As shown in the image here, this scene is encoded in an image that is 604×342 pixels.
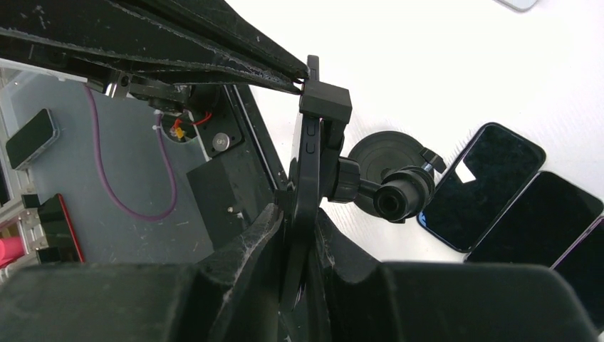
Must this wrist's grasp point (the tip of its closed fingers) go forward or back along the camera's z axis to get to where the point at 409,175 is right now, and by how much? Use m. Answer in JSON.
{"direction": "forward", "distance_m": 0.019}

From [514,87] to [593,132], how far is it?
9.3 centimetres

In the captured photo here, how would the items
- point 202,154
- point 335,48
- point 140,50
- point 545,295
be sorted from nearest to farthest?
point 545,295 → point 140,50 → point 335,48 → point 202,154

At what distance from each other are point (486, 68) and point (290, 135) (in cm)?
26.6

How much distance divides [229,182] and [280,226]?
1.276 feet

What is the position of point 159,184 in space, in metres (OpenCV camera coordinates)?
(-0.244, 0.026, 0.532)

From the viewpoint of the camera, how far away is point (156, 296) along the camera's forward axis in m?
0.031

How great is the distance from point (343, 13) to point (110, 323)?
0.472m

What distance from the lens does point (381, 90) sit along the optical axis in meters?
0.412

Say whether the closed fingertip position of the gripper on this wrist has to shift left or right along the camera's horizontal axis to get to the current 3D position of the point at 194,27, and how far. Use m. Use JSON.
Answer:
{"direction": "left", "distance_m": 0.036}

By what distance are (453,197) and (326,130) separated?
298 mm

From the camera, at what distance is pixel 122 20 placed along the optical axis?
0.098 metres

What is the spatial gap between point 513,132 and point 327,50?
0.258 meters

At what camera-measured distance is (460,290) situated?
0.032m

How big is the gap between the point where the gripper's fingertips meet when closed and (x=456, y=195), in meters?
0.296

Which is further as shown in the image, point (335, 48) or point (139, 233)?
point (139, 233)

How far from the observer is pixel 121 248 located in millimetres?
560

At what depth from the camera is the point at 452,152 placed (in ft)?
1.251

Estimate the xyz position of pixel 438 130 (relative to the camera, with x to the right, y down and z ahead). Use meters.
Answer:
(0.176, -0.050, 0.387)

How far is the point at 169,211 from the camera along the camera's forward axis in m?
0.523

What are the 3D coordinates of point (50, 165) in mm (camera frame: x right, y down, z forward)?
(-512, -8, 626)

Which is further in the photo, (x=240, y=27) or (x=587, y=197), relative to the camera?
(x=587, y=197)

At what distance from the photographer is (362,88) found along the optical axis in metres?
0.420

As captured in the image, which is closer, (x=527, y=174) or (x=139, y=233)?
(x=527, y=174)

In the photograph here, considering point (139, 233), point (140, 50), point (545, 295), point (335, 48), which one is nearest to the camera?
point (545, 295)

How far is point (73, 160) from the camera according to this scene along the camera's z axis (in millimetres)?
603

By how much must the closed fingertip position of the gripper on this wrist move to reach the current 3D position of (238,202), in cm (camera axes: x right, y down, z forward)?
(-9.2, 3.4, 33.0)
